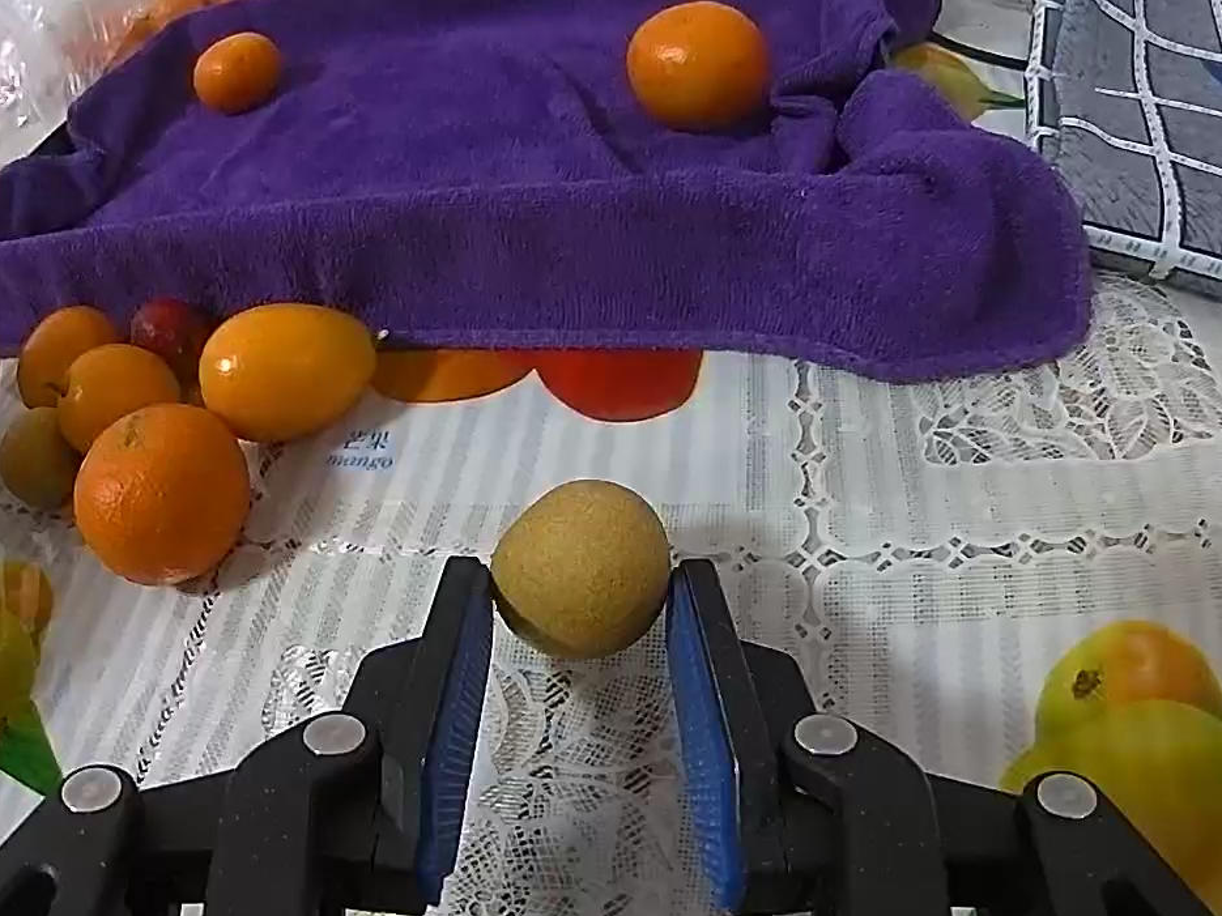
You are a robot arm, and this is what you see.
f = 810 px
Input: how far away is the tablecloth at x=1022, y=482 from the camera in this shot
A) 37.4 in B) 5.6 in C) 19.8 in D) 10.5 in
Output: B)
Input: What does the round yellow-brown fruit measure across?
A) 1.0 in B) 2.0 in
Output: A)
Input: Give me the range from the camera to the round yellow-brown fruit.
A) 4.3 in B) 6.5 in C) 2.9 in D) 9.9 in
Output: A)
